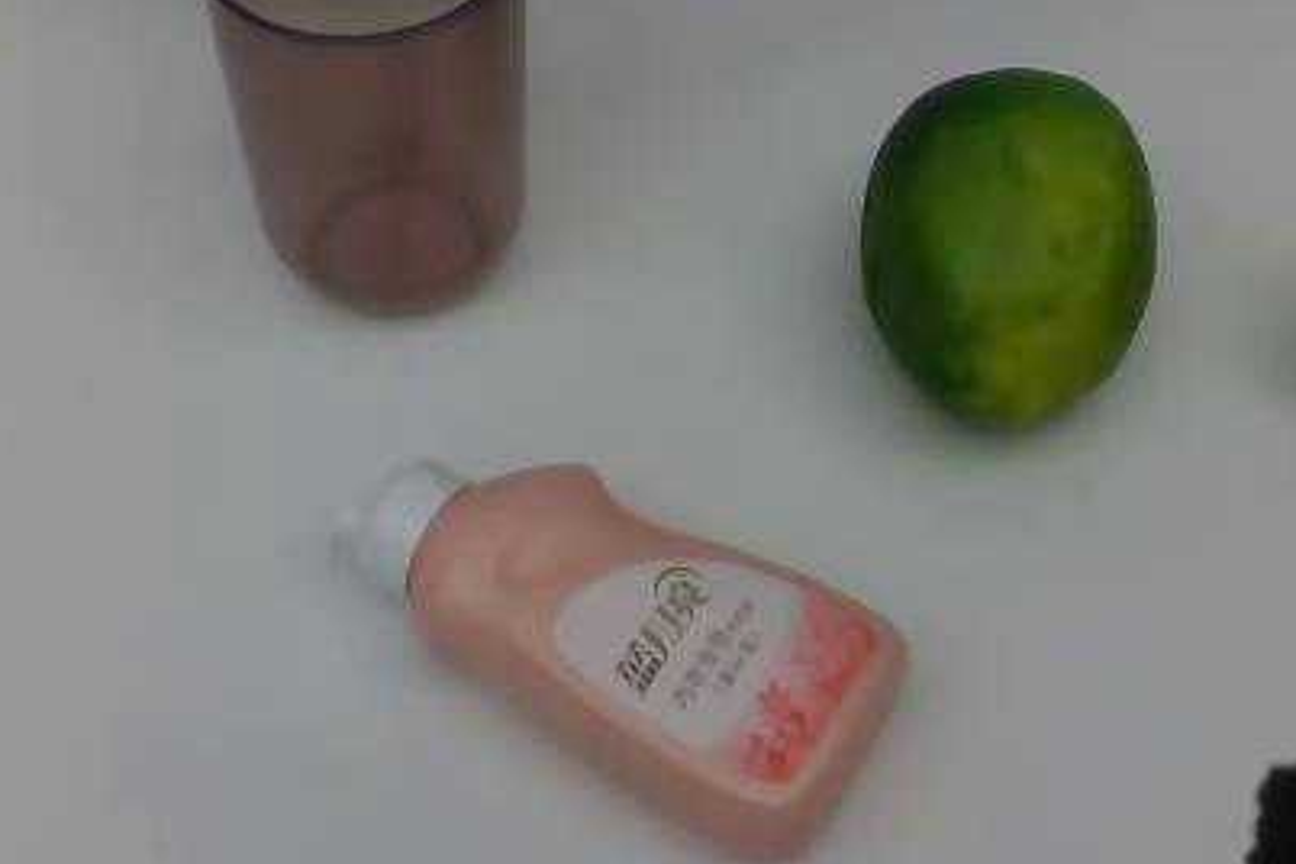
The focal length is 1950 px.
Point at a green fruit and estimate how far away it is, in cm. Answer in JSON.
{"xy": [1007, 214], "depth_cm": 40.9}
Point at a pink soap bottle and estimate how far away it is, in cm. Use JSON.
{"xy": [707, 675], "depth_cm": 37.3}
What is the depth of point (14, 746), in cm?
40.1
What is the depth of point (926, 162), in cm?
42.6
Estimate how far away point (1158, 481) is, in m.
0.438
